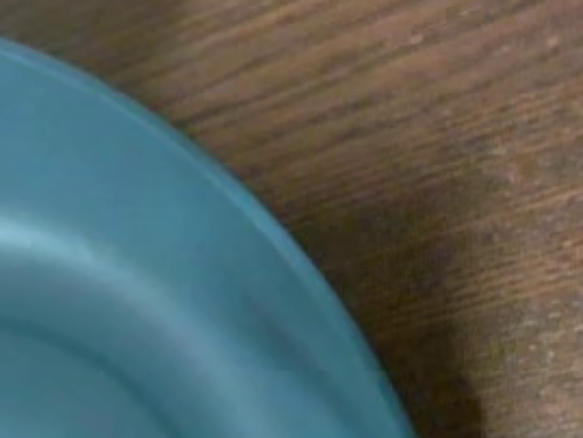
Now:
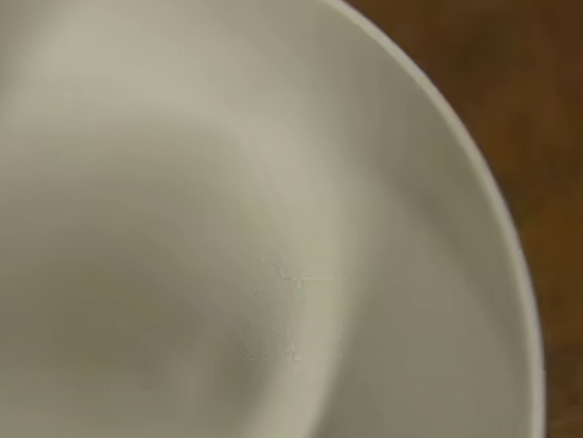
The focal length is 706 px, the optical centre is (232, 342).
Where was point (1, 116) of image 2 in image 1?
out of view
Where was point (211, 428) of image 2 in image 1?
out of view
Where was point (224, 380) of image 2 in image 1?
out of view
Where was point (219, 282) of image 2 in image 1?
out of view
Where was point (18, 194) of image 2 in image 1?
out of view
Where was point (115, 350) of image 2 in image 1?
out of view
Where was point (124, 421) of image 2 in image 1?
out of view
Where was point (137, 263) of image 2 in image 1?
out of view
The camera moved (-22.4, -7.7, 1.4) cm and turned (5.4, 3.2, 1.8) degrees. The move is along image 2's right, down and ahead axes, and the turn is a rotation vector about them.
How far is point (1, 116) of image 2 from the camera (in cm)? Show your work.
Match in image 1: out of view, so can't triangulate
Estimated depth ≈ 20.0 cm
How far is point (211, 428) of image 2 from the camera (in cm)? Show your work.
Match in image 1: out of view, so can't triangulate
Estimated depth ≈ 18.0 cm
